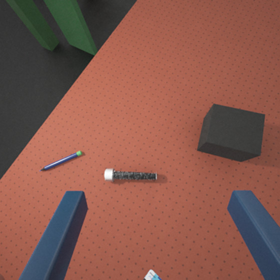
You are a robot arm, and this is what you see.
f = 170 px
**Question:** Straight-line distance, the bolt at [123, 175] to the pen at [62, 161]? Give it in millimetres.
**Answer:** 132 mm.

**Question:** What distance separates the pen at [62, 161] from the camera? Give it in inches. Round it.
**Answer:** 14 in.

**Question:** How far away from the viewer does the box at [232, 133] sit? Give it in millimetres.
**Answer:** 272 mm.

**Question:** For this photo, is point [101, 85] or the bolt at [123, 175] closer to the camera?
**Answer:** The bolt at [123, 175].

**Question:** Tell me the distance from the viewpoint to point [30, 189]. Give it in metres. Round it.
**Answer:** 0.34 m.

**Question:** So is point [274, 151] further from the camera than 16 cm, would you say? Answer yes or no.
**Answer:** Yes.

